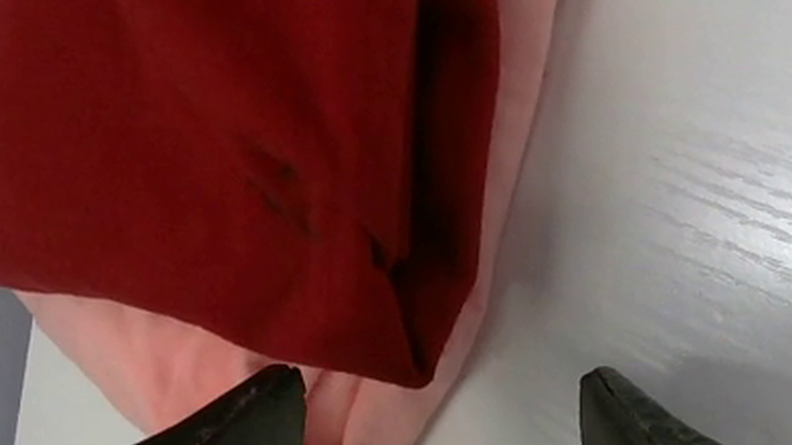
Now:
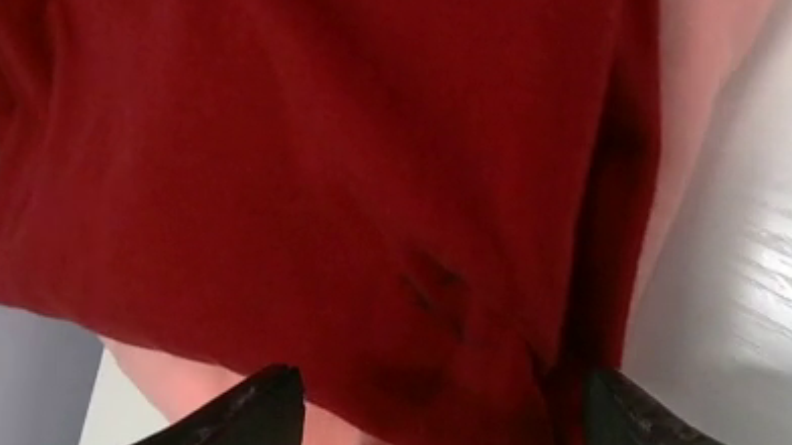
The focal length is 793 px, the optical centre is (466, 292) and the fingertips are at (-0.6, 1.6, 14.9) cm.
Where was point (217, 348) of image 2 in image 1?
[88, 276]
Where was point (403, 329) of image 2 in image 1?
[258, 235]
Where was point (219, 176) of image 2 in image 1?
[72, 101]
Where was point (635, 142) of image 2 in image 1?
[471, 23]
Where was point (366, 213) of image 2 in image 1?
[206, 118]
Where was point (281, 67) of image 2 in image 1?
out of view
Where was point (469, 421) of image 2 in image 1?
[328, 317]
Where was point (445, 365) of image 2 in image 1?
[299, 266]
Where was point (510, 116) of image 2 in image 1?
out of view
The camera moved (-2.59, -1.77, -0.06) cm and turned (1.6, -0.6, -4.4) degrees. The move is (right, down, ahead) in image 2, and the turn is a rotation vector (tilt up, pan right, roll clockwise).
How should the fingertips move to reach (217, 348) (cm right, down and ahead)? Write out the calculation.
Same point in image 1: (88, 276)
Lens distortion: small
Without the rotation = (88, 276) rotated by (-1.6, 0.6, 4.4) degrees = (100, 270)
Disparity in x = 100 - 217 = -117 px
Pixels from centre = 100 - 466 = -366 px
Depth = (focal length * move right - pixels from centre * move ahead) / disparity = (793 * (-2.59) - (-366) * (-0.06)) / (-117) = (-2053.87 - 21.96) / (-117) = -2075.83 / (-117) = 17.7 cm
Right of the camera = (x - centre x) * depth / focal length = (217 - 466) * 17.7 / 793 = -5.6 cm
Down from the camera = (y - centre y) * depth / focal length = (348 - 292) * 17.7 / 793 = 1.2 cm
From the fingertips = (right, down, depth) - fingertips = (-5.6, 1.2, 17.7) - (-0.6, 1.6, 14.9) = (-5.0, -0.4, 2.8) cm
Is that point where the fingertips would close? no
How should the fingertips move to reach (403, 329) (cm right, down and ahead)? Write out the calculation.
Same point in image 1: (258, 235)
Lens distortion: small
Without the rotation = (258, 235) rotated by (-1.6, 0.6, 4.4) degrees = (271, 242)
Disparity in x = 271 - 403 = -132 px
Pixels from centre = 271 - 466 = -195 px
Depth = (focal length * move right - pixels from centre * move ahead) / disparity = (793 * (-2.59) - (-195) * (-0.06)) / (-132) = (-2053.87 - 11.7) / (-132) = -2065.57 / (-132) = 15.6 cm
Right of the camera = (x - centre x) * depth / focal length = (403 - 466) * 15.6 / 793 = -1.2 cm
Down from the camera = (y - centre y) * depth / focal length = (329 - 292) * 15.6 / 793 = 0.7 cm
From the fingertips = (right, down, depth) - fingertips = (-1.2, 0.7, 15.6) - (-0.6, 1.6, 14.9) = (-0.6, -0.9, 0.7) cm
Is that point where the fingertips would close? maybe
